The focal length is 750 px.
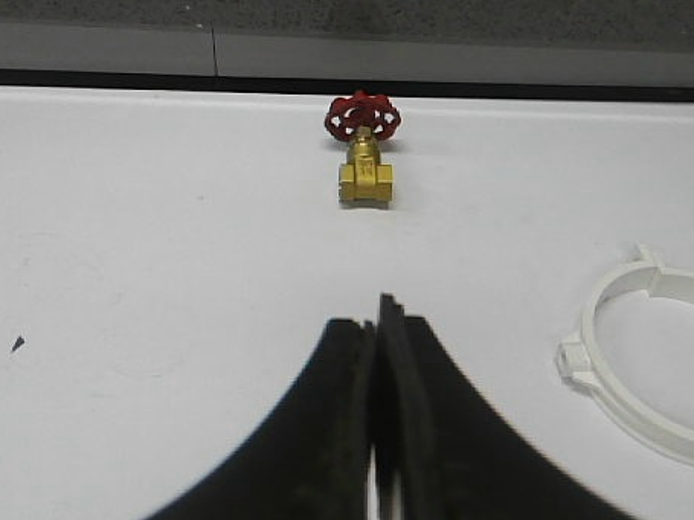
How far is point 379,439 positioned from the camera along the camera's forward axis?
0.379 ft

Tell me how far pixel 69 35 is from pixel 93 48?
0.060ft

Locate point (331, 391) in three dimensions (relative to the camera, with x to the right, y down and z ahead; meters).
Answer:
(-0.002, 0.017, 0.099)

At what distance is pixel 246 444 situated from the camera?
0.278 feet

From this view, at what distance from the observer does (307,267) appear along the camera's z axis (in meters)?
0.452

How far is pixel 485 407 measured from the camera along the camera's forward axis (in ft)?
0.304

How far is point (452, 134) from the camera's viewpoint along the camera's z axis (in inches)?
21.49

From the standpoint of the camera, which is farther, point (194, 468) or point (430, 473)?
point (194, 468)

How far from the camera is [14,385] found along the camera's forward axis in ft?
1.283

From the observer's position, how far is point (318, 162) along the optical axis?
20.38 inches

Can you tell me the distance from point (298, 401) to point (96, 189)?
1.396ft

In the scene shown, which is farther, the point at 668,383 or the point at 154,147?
the point at 154,147

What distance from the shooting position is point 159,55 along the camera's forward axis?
555mm

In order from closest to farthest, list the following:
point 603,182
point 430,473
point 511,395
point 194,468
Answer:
point 430,473
point 194,468
point 511,395
point 603,182

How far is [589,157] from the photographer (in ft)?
1.757

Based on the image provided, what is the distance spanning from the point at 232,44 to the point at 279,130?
7.6 centimetres

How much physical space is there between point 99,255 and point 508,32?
318mm

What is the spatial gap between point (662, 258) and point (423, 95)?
0.726 ft

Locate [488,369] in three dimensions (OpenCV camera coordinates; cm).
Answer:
(7.7, 5.9, 41.0)

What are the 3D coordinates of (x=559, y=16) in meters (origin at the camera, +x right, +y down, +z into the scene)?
(0.151, -0.173, 0.517)

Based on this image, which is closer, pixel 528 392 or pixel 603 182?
pixel 528 392

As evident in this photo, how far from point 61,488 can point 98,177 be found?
21.3cm

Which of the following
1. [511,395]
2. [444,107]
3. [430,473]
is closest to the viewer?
[430,473]
